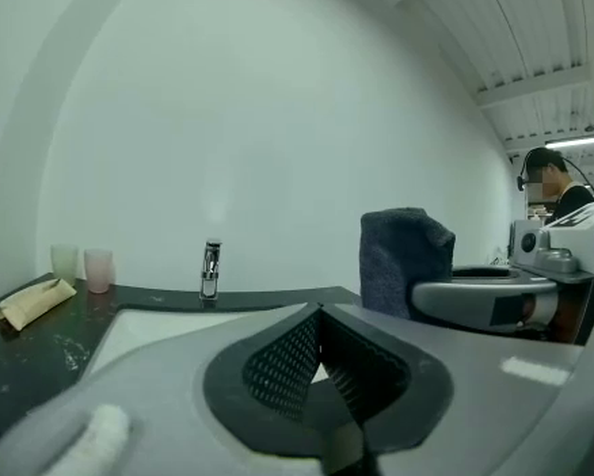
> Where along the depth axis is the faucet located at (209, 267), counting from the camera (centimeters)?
53.5 centimetres.
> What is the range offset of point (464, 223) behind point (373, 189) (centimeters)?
55.2 centimetres.
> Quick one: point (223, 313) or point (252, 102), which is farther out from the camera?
Point (252, 102).
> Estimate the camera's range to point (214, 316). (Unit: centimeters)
49.9 centimetres.
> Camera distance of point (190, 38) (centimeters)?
45.8 centimetres.
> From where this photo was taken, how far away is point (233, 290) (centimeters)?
64.2 centimetres.
